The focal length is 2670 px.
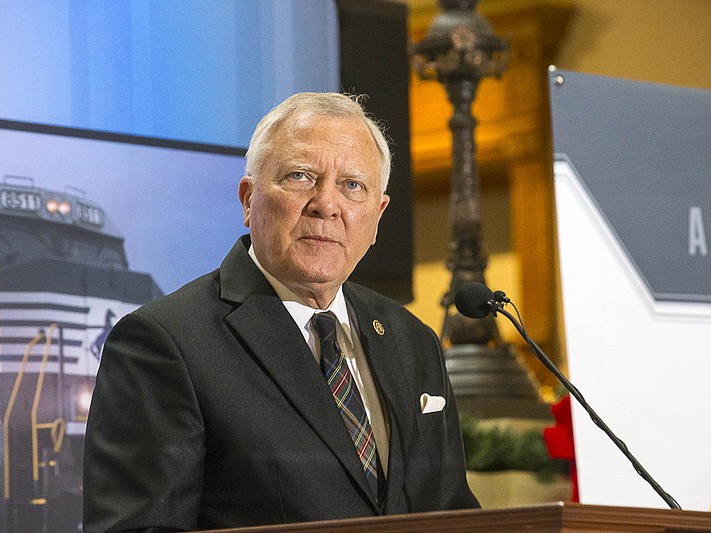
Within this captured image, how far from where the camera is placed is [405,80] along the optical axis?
21.1 feet

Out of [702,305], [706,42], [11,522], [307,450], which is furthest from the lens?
[706,42]

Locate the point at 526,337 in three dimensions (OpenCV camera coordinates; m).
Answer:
(0.26, 0.11, 4.00)

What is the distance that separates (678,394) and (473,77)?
4.50 metres

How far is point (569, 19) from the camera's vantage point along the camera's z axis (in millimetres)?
15709

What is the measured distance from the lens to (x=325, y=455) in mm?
3922

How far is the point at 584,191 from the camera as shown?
573cm

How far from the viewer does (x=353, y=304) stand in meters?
4.50

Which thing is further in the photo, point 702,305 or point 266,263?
point 702,305

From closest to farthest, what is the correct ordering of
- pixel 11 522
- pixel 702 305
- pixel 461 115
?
1. pixel 11 522
2. pixel 702 305
3. pixel 461 115

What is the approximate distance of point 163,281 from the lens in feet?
18.0

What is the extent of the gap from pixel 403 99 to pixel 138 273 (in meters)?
1.23

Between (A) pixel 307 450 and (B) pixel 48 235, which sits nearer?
(A) pixel 307 450

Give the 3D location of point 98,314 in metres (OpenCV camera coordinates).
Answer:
(-0.51, 0.09, 5.27)

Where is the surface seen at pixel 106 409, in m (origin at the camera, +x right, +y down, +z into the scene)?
(-0.37, 0.21, 3.92)

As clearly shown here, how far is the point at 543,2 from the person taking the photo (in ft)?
50.6

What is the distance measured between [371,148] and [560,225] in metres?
1.45

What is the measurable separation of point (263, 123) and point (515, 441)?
14.0 feet

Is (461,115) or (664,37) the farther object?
(664,37)

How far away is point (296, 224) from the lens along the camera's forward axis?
416 centimetres

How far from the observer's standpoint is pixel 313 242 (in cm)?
416

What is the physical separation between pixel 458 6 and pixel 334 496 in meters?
6.56

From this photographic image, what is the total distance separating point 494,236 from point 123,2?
34.7 ft
